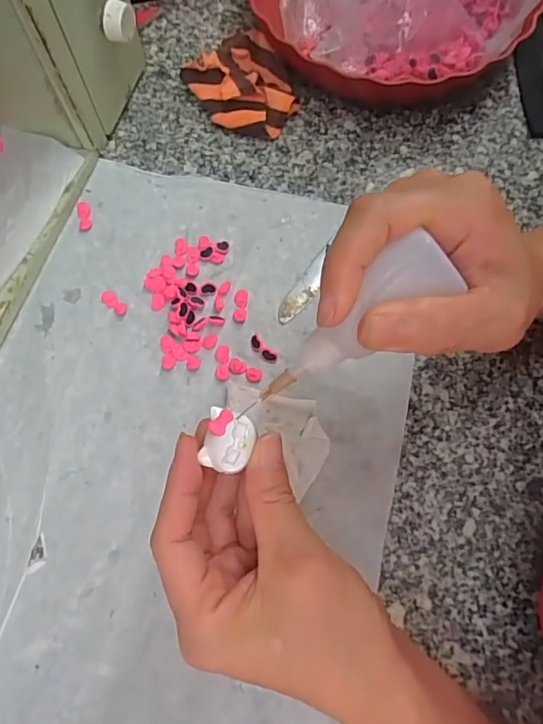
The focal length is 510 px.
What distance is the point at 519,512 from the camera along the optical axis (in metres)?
0.328

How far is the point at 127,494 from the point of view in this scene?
327 mm

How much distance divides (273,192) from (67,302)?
0.178m

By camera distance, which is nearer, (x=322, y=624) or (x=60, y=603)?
(x=322, y=624)

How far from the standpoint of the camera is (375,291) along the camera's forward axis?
0.594ft

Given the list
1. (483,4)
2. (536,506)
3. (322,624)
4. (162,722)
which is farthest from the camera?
(483,4)

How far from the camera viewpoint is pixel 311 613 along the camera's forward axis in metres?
0.186

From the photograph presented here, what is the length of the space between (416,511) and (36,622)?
241 mm

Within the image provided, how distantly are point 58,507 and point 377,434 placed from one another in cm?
21.1

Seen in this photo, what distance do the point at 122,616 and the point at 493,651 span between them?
218 millimetres

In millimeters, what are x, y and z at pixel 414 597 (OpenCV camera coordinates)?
(86, 142, 311)

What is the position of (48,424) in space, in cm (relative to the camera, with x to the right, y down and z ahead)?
(-14.9, 4.2, 33.9)

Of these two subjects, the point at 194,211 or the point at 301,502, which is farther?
the point at 194,211

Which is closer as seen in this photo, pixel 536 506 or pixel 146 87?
pixel 536 506

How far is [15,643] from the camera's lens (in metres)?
0.301

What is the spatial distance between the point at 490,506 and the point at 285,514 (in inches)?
7.35

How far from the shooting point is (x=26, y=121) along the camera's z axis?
39.2cm

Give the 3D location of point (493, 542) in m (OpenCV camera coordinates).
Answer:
(0.138, 0.113, 0.322)

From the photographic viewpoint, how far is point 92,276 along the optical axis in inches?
14.89

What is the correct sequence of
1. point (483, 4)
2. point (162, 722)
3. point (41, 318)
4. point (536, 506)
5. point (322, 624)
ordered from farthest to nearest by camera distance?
point (483, 4)
point (41, 318)
point (536, 506)
point (162, 722)
point (322, 624)

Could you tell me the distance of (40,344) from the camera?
357mm

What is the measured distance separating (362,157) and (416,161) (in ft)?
0.145

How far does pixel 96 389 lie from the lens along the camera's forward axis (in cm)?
34.5
